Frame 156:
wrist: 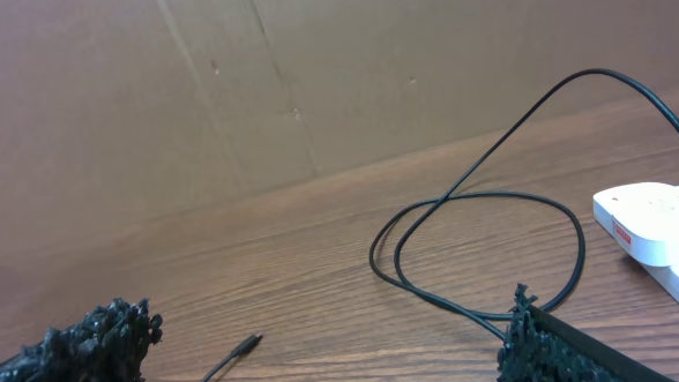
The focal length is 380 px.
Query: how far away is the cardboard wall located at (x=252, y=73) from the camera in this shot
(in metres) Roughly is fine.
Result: 0.59
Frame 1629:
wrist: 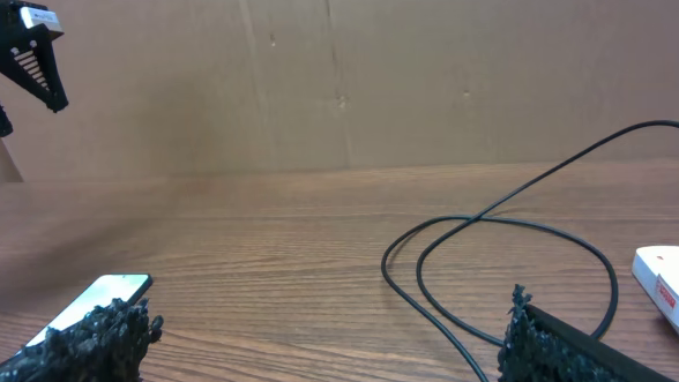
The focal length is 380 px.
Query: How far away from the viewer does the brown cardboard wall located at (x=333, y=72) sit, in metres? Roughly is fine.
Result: 0.59
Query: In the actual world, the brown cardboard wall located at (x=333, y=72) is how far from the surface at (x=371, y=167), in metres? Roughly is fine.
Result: 0.17
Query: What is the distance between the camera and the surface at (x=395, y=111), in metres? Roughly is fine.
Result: 0.59
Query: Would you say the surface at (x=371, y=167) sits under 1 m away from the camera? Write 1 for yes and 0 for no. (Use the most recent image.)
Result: 1
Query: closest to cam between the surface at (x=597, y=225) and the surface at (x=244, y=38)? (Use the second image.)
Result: surface at (x=597, y=225)
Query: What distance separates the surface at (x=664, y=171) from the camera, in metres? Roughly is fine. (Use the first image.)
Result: 0.38
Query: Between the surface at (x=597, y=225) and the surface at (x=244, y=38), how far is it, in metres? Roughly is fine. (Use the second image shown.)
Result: 0.56
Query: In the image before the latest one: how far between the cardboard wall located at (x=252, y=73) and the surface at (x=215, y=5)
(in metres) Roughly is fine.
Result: 0.11
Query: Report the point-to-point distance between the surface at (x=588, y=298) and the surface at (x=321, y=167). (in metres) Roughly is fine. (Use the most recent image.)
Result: 0.44
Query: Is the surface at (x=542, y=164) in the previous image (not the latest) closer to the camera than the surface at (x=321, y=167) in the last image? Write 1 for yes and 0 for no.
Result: 1
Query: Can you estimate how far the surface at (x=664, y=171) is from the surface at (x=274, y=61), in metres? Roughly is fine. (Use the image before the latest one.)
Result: 0.51
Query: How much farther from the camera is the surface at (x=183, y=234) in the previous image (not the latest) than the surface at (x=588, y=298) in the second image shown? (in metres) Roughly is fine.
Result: 0.30
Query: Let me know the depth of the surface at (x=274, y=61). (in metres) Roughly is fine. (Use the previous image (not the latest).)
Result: 0.58
